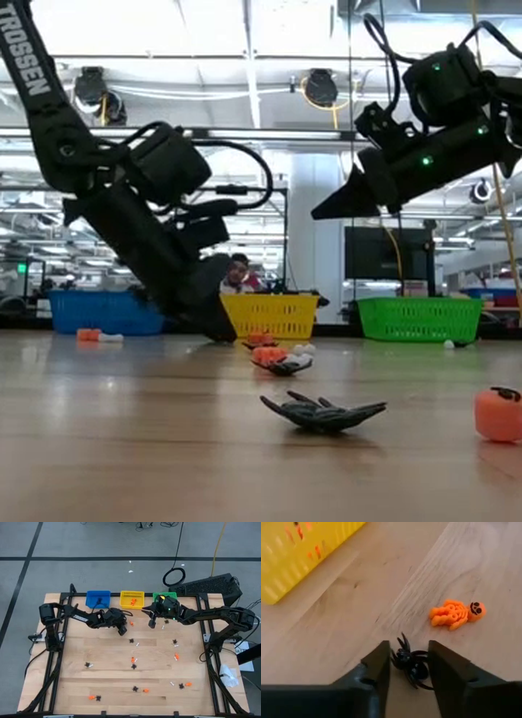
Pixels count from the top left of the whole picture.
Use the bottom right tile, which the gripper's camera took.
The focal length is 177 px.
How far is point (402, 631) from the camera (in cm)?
9.1
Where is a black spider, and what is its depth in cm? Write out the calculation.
Location: (411, 666)
Endpoints: (404, 672), (427, 652)
Size in the image = √((427 - 404)² + (672 - 652)²) = 30 px
Actual size ≈ 1.5 cm
Distance = focal length × actual size / size in the image = 177 × 1.5 / 30 = 8.8 cm
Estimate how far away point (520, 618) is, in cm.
9.6
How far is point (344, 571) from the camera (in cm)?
10.7
